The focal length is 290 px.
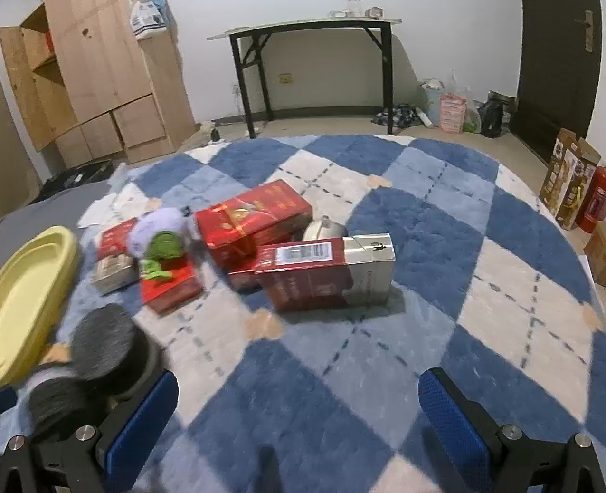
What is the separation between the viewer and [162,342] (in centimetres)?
23.7

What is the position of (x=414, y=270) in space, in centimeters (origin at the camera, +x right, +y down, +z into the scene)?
(9.7, 1.9, 24.4)

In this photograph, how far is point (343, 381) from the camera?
7.47 inches

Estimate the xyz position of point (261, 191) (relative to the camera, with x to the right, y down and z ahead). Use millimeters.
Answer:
(-40, -55, 292)

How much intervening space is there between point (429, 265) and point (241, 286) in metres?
0.168

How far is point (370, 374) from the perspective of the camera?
0.189 m

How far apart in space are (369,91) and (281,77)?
23.87 inches

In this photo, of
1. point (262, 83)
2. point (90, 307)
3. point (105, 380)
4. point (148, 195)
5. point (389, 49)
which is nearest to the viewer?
point (105, 380)

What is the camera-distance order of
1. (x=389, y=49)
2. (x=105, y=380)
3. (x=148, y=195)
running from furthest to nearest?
(x=389, y=49), (x=148, y=195), (x=105, y=380)

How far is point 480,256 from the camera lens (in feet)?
0.789

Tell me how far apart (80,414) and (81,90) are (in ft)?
7.502

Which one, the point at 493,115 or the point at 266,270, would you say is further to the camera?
the point at 493,115

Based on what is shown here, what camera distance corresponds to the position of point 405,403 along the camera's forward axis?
169 mm

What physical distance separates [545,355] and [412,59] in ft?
6.742

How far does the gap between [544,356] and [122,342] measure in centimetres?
32.9

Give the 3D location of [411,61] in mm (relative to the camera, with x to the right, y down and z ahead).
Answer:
(712, -1272, 1619)

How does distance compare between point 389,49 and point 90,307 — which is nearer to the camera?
point 90,307

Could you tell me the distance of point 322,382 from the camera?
0.626 ft

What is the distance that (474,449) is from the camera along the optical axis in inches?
2.29

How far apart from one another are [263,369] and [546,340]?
22.9 cm

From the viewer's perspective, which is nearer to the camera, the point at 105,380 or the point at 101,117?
the point at 105,380

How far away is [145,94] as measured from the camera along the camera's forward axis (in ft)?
5.073

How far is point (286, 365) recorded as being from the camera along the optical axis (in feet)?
0.672
